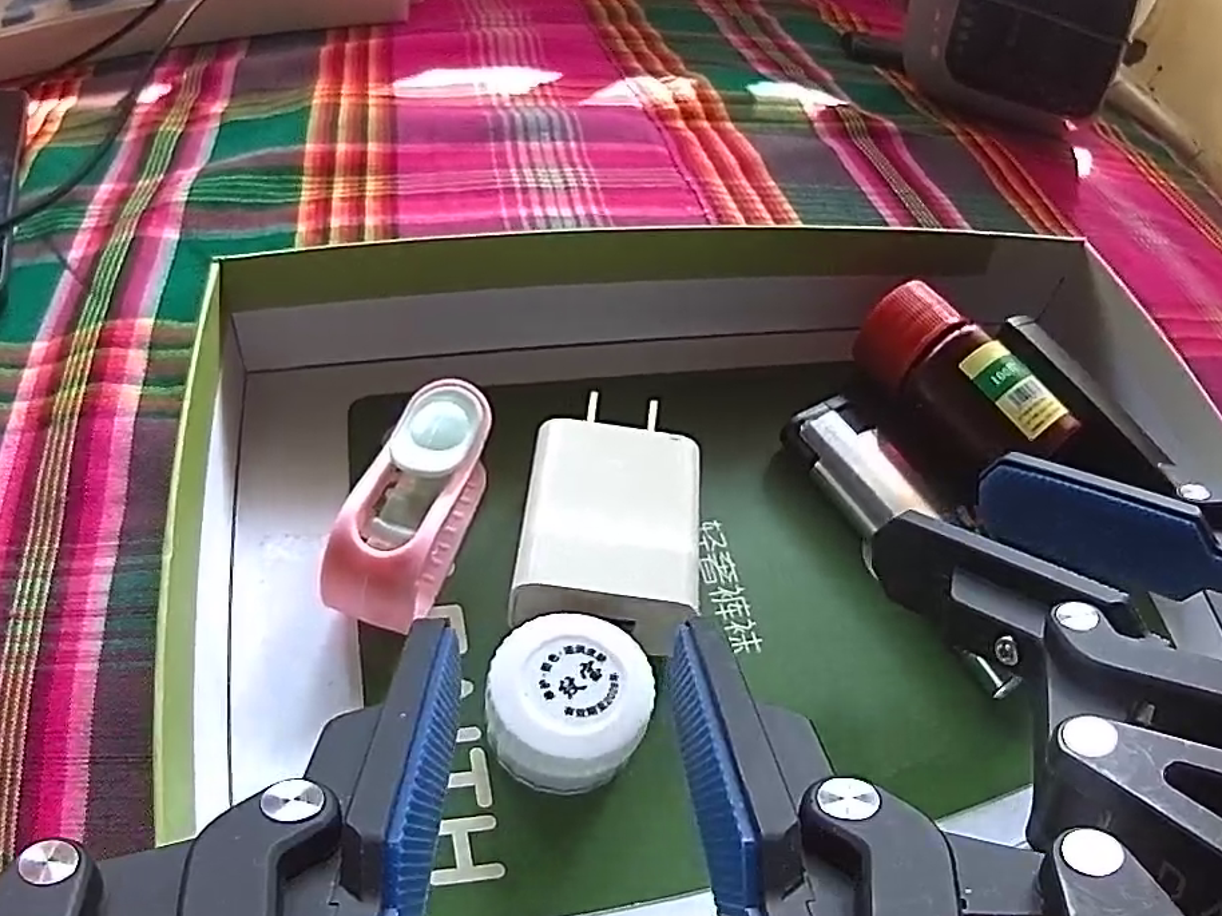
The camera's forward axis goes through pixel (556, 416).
From the gripper camera's point of view, where exactly is the white round bottle? Please answer with x, y, z in mm using the axes x right, y down, z forward.
=> 2, 42, 123
Relative to the camera, what is the 3D location of the white charger? Give three values in mm along the axes x right, y down, z forward.
=> 9, 16, 146
